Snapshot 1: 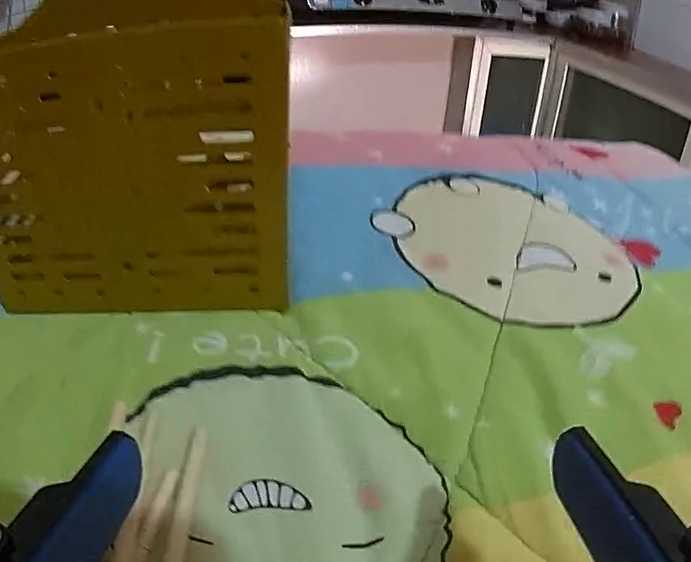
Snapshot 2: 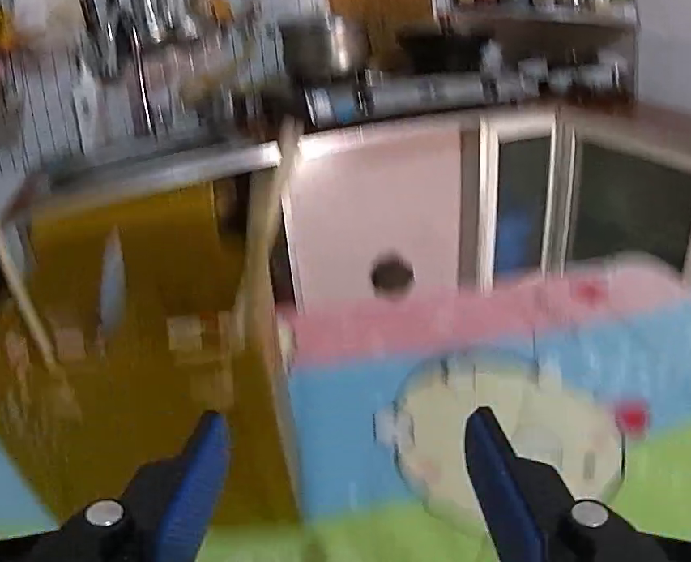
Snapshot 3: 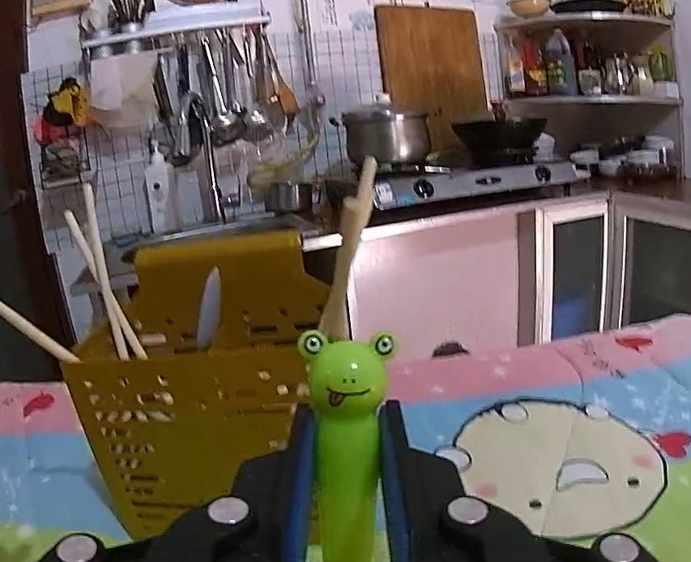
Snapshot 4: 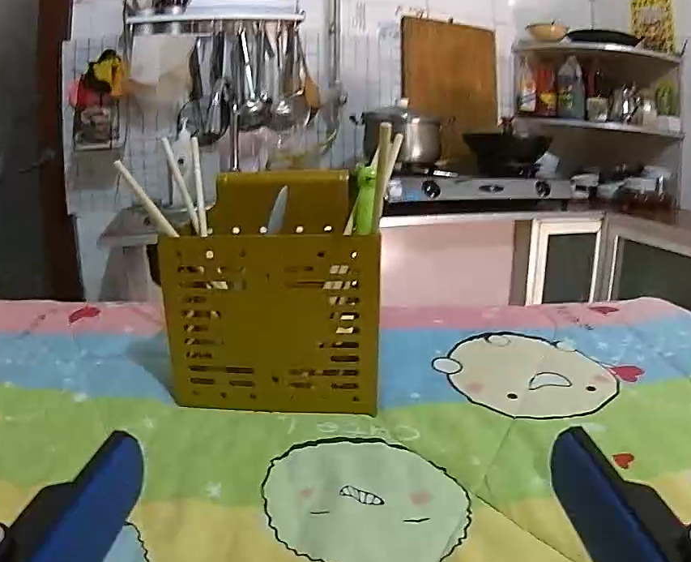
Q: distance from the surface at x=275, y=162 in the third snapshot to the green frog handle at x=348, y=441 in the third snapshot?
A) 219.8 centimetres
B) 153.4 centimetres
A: B)
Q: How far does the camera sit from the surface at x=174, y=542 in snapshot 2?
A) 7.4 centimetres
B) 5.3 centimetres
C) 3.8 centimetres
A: A)
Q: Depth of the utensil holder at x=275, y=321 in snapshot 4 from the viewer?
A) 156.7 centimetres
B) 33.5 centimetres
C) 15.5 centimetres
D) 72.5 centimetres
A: B)
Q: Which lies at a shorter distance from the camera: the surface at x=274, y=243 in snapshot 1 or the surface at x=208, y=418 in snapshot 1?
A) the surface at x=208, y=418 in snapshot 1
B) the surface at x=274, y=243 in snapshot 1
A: A)
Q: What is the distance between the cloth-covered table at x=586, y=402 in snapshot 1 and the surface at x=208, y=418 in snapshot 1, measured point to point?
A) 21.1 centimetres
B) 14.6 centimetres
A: B)
